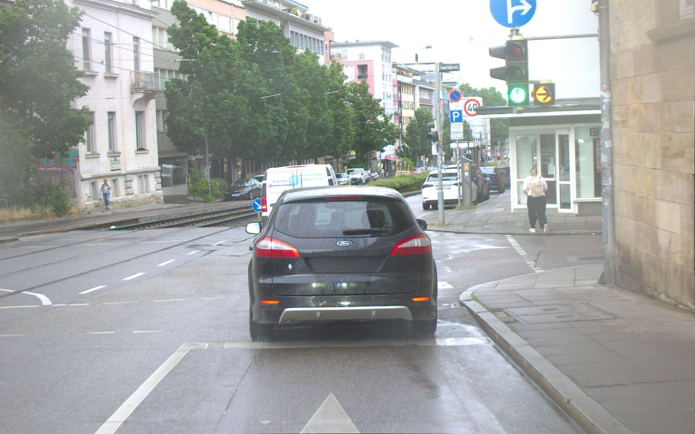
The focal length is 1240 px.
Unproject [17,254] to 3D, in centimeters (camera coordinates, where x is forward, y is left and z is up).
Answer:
(2893, 764, -98)

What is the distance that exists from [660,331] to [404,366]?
2.37 m

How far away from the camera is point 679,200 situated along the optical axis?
12595 mm

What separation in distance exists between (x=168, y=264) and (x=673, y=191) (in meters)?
14.1

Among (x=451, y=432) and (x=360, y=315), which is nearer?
(x=451, y=432)

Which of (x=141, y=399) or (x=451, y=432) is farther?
(x=141, y=399)

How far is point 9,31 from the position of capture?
185 ft

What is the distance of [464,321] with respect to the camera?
1320 cm

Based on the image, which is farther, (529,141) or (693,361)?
(529,141)

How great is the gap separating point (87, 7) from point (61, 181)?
1032 cm

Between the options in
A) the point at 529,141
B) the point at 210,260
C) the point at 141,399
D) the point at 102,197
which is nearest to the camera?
the point at 141,399

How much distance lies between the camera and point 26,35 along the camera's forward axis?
5405 centimetres

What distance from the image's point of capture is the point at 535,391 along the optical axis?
900cm

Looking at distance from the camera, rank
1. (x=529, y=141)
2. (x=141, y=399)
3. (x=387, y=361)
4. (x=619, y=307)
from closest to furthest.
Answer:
(x=141, y=399) → (x=387, y=361) → (x=619, y=307) → (x=529, y=141)

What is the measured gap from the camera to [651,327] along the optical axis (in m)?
11.2

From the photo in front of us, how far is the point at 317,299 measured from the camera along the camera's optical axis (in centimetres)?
1080

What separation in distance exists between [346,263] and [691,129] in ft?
12.3

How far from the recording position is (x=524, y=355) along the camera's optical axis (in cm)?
1045

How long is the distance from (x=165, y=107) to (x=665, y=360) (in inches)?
2620

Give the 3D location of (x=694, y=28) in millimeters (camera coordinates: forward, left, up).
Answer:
(11475, -3230, 1694)

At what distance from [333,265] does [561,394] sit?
2.98m

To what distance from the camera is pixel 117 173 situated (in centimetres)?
6648

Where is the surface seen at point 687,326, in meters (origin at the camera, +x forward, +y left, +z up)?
(11.20, -3.09, -1.02)
